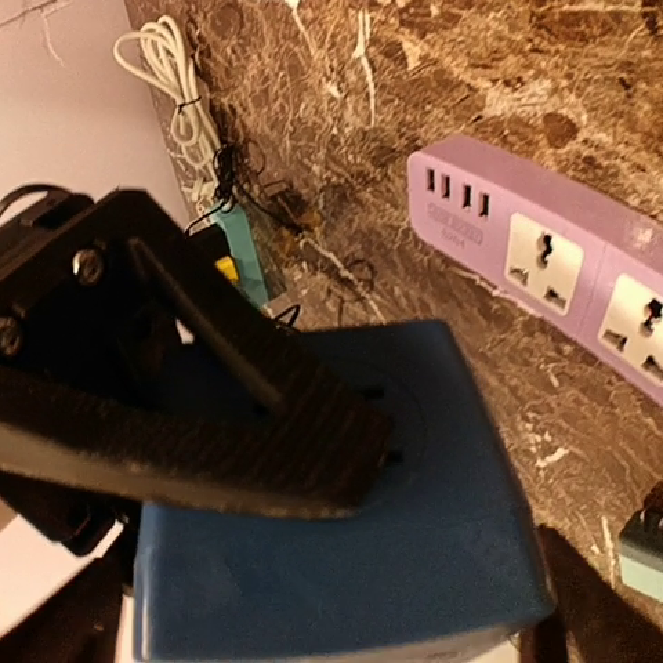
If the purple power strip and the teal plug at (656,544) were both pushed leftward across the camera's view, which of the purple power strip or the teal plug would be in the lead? the purple power strip
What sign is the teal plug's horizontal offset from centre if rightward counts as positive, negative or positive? positive
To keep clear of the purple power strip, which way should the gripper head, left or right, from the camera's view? left
